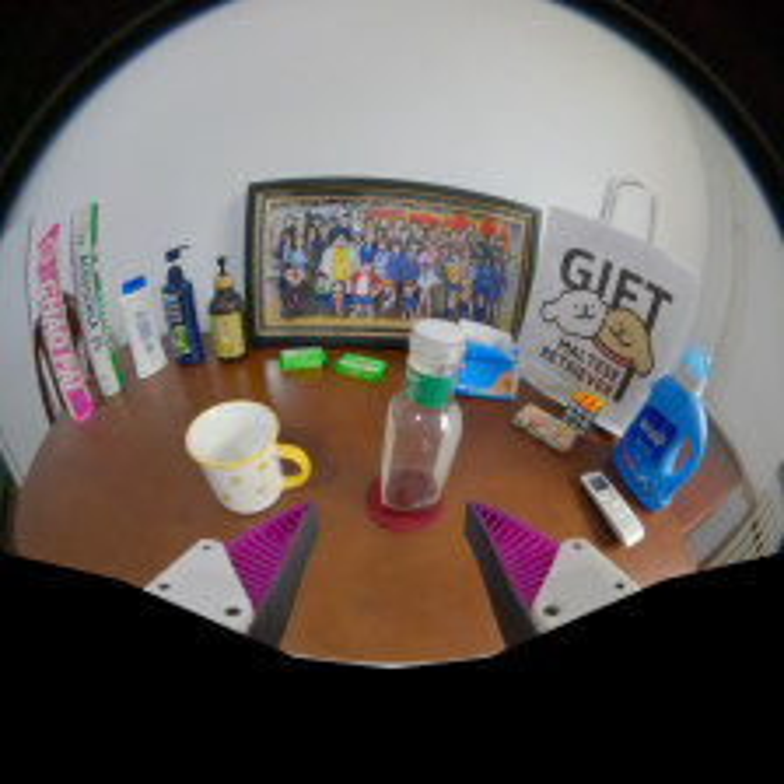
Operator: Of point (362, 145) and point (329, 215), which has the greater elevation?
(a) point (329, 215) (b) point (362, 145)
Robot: (b) point (362, 145)
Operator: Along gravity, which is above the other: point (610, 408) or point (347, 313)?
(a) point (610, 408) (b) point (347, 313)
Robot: (b) point (347, 313)
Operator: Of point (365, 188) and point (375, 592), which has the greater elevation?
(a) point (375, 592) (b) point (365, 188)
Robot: (b) point (365, 188)
